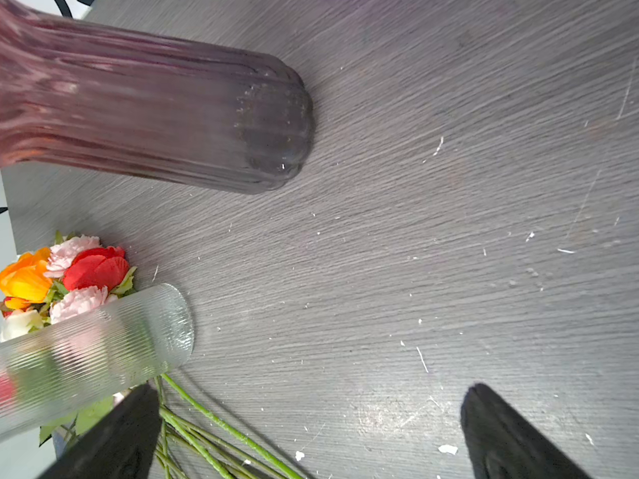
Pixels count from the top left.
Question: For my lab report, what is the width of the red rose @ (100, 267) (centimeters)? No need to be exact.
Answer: 4 centimetres

